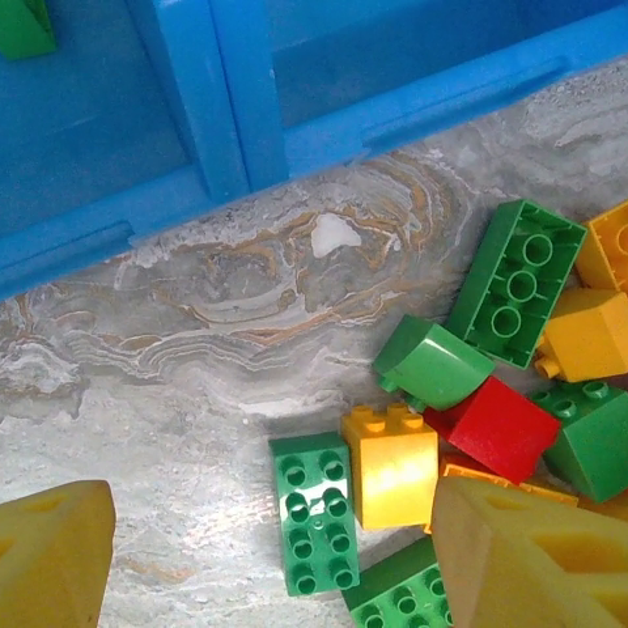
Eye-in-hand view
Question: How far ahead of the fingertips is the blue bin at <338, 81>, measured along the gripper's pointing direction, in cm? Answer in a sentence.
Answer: For the fingertips to be even with the blue bin at <338, 81>, the arm must advance 16.4 centimetres.

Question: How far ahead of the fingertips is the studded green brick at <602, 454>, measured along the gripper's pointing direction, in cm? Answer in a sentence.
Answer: For the fingertips to be even with the studded green brick at <602, 454>, the arm must advance 9.9 centimetres.

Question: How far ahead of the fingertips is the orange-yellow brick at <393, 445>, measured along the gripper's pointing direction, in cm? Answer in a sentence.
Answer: For the fingertips to be even with the orange-yellow brick at <393, 445>, the arm must advance 9.1 centimetres.

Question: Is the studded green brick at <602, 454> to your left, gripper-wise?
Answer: No

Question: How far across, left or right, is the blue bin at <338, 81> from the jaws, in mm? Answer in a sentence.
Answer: The off-center distance of the blue bin at <338, 81> from the gripper centerline is 27 millimetres right.

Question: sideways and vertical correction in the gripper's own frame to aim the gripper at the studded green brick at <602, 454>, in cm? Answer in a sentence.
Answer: In the tool frame, pointing the fingers straight at the studded green brick at <602, 454> calls for a shift of 13.8 centimetres right and 7.2 centimetres down.

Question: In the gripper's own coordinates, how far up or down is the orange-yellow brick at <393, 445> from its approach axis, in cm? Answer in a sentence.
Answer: The up/down move of the end effector in its own frame that lines it up with the orange-yellow brick at <393, 445> is 6.1 centimetres down.

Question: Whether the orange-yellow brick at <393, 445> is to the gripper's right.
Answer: Yes

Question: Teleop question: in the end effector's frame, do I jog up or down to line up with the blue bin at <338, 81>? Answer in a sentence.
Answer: To aim directly at the blue bin at <338, 81>, the end effector must shift, in its own frame, up.

